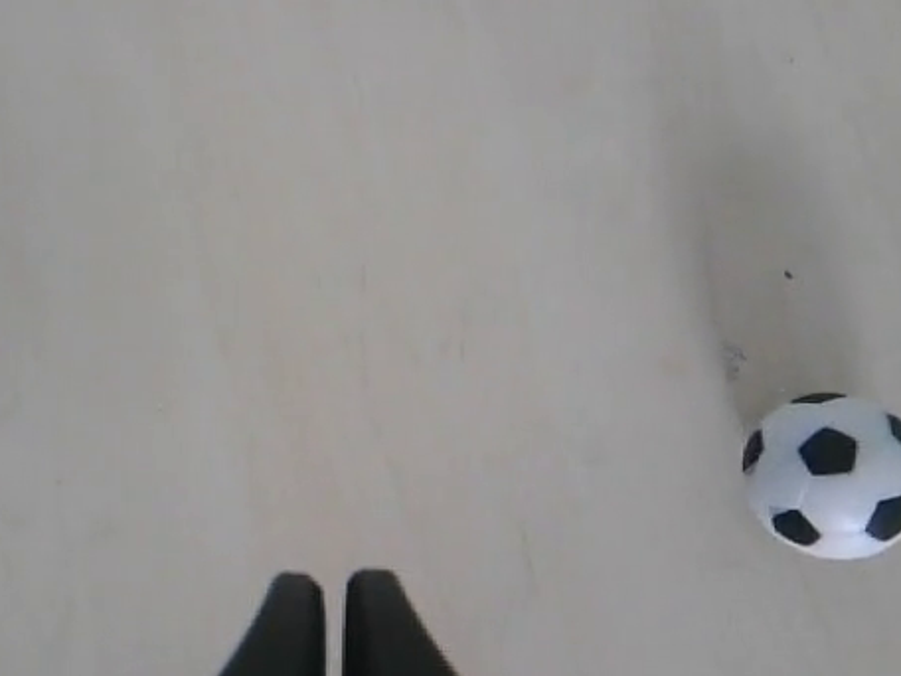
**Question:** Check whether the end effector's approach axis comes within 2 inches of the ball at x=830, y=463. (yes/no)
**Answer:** no

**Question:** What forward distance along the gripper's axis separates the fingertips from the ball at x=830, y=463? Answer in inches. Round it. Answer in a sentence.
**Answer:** Along the gripper's pointing direction, the ball at x=830, y=463 lies ahead of the fingertips by 3 inches.

